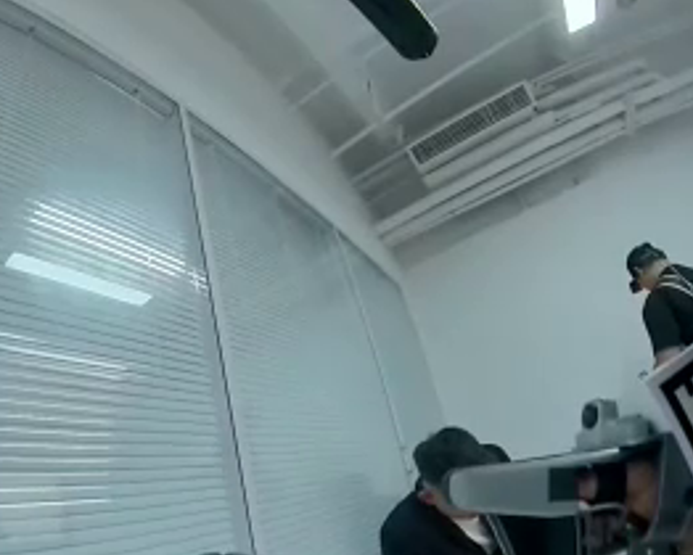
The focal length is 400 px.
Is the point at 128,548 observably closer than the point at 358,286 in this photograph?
Yes

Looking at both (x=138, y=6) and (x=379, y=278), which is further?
(x=379, y=278)

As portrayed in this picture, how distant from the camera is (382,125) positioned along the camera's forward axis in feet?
9.65

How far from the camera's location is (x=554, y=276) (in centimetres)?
276.7

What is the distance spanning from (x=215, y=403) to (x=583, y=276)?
2.68m

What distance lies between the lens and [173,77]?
51.52 inches

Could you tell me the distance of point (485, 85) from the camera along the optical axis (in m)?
2.93

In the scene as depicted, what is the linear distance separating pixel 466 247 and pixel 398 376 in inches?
54.65

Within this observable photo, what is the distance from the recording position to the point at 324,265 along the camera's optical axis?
1770 millimetres

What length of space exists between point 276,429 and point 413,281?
229.8cm

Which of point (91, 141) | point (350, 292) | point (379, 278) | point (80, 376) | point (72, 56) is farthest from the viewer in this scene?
point (379, 278)

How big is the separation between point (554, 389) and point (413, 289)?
3.839 feet

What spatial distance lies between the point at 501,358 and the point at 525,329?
247 millimetres

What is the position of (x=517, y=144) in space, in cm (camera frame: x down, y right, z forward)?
(-86.2, 111.1, 266.0)

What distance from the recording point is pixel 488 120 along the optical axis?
102.86 inches

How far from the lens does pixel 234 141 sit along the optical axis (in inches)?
58.41

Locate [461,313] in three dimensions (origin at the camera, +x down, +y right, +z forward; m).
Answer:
(0.234, 0.804, 2.890)

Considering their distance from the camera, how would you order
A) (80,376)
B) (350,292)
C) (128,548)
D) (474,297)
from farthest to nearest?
(474,297)
(350,292)
(80,376)
(128,548)

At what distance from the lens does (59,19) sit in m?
0.85

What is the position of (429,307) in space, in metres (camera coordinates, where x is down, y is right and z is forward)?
(0.209, 0.599, 2.980)

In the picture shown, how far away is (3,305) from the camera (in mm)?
461

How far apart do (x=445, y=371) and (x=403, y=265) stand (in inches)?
34.19
